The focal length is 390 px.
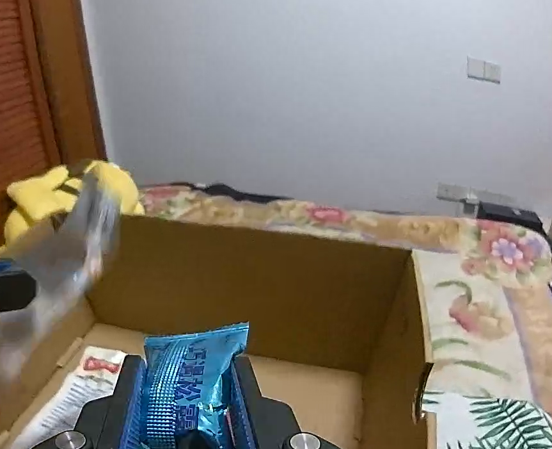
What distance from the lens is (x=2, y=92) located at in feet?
2.601

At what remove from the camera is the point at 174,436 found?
0.092 m

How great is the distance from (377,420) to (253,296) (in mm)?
135

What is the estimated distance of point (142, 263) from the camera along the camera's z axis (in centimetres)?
31.4

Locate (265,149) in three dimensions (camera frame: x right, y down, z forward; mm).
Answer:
(-46, -372, 1948)

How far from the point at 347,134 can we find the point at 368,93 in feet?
0.747

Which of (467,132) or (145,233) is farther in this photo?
(467,132)

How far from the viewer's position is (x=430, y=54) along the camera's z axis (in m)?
1.569

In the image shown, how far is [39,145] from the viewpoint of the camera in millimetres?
955

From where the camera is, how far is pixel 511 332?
0.734 meters

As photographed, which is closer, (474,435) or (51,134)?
(474,435)

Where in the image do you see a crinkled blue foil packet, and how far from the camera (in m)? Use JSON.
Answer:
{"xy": [188, 378], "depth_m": 0.107}

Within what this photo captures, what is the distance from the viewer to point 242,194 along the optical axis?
126.5cm

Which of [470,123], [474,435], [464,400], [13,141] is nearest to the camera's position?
[474,435]

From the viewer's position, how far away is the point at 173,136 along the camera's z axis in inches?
79.12

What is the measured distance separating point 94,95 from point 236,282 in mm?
2004

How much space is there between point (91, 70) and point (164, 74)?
424 mm

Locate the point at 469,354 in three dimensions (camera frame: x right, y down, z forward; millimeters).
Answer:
(394, 236, 683)
